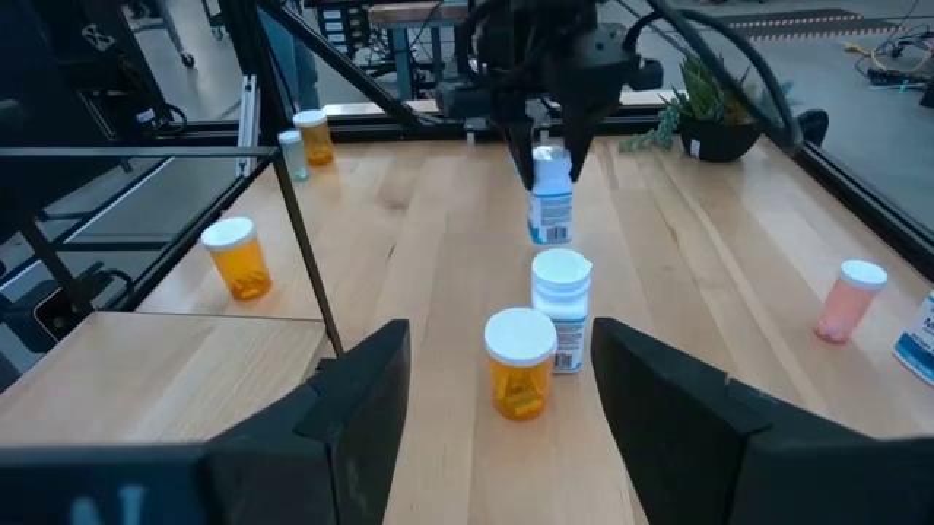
How far is it, along the gripper's heading, from the fingertips to the white-capped medicine bottle at x=915, y=341?
A. 34.0 centimetres
B. 18.7 centimetres
C. 10.3 centimetres
D. 5.7 centimetres
Answer:
B. 18.7 centimetres
How far is it, along the gripper's heading, from the fingertips to the white bottle at x=562, y=267?
A. 36.7 centimetres
B. 20.1 centimetres
Answer:
B. 20.1 centimetres
How far is it, along the gripper's heading, from the fingertips to the white cap at x=520, y=336?
A. 32.3 centimetres
B. 16.2 centimetres
C. 64.2 centimetres
Answer:
B. 16.2 centimetres
How far is it, along the gripper's heading, from the fingertips to the small pink bottle at x=861, y=279?
A. 12.9 centimetres
B. 20.2 centimetres
Answer:
B. 20.2 centimetres
sideways move needed to align with the white bottle at x=562, y=267?
A. right by 5.3 centimetres
B. left by 5.3 centimetres
Answer:
A. right by 5.3 centimetres
